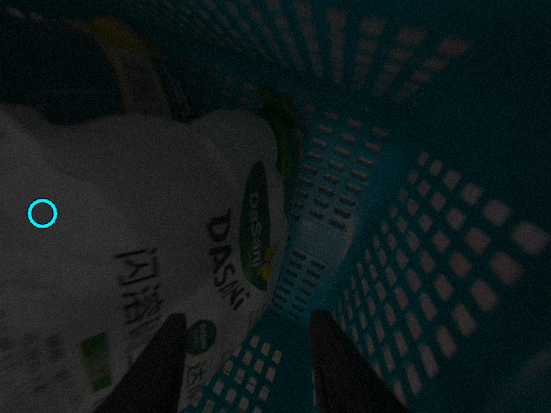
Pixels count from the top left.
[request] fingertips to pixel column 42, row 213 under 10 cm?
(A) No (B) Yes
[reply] (B)
